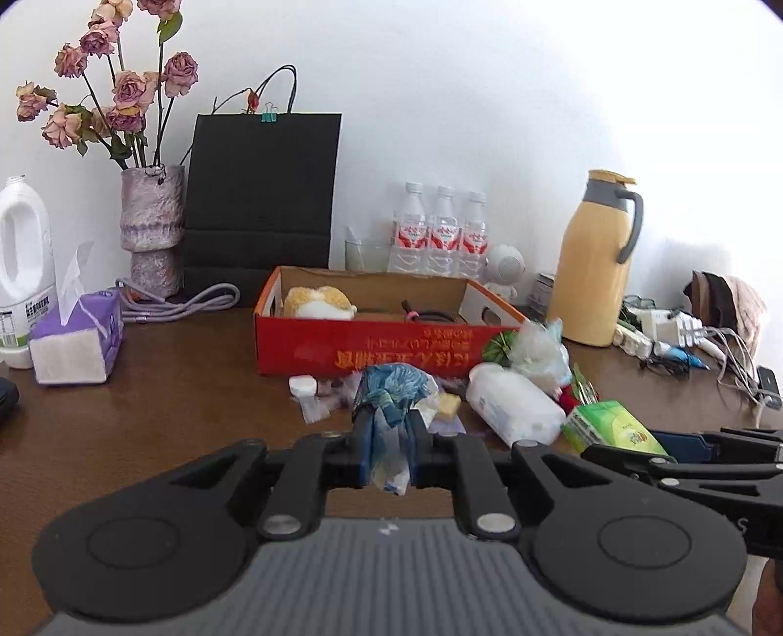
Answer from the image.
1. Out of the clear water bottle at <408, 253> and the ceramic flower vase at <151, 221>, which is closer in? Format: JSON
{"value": "ceramic flower vase"}
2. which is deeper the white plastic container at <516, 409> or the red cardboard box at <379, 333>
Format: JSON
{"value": "red cardboard box"}
